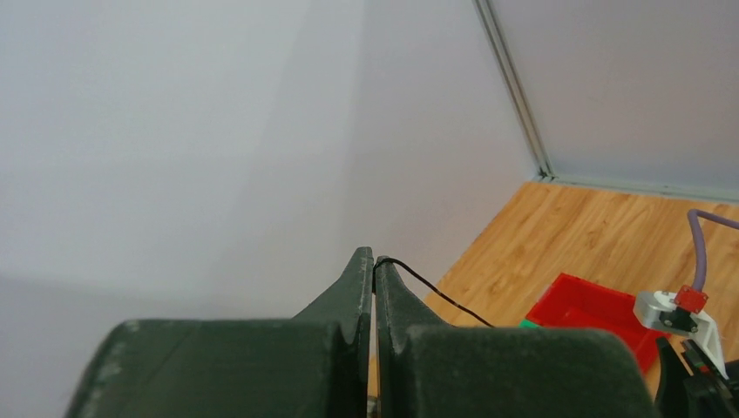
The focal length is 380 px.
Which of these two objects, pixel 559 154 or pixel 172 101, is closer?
pixel 172 101

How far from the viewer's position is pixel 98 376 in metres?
0.03

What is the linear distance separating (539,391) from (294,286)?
0.76 meters

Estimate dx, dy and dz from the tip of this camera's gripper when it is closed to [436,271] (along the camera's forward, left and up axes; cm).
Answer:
(81.8, -15.5, -13.1)

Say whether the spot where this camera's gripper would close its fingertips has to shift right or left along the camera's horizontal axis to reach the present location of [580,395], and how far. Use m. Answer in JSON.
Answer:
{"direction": "right", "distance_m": 0.018}

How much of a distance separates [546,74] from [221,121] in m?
0.75

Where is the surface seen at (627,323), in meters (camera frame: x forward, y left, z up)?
(0.642, -0.433, -0.191)

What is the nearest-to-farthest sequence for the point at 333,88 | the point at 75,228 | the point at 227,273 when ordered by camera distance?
1. the point at 75,228
2. the point at 227,273
3. the point at 333,88

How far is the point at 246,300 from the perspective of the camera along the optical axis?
71.4 cm

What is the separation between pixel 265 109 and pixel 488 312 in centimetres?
61.9

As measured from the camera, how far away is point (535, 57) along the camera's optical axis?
2.935ft

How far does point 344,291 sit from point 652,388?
0.68 m

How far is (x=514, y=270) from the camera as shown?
873 mm

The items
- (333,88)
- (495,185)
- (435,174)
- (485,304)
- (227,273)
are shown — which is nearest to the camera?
(227,273)

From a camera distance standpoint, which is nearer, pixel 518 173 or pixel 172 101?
pixel 172 101

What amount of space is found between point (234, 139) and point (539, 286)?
67.8 cm

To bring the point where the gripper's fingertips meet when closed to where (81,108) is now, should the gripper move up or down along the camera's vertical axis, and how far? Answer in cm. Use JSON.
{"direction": "up", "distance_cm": 16.8}

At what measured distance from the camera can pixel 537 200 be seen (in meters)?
1.01

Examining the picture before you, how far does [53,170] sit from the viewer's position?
20.80 inches

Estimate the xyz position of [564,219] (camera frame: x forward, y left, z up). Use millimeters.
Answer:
(912, -458, -15)

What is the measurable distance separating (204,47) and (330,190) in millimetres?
333

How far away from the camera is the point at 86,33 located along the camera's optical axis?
522 mm

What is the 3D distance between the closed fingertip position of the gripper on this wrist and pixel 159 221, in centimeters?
58.3

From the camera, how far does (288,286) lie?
756 millimetres

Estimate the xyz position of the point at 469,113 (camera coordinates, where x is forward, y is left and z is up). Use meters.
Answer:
(0.934, -0.232, 0.247)

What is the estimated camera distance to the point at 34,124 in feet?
1.67

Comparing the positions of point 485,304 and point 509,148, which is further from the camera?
point 509,148
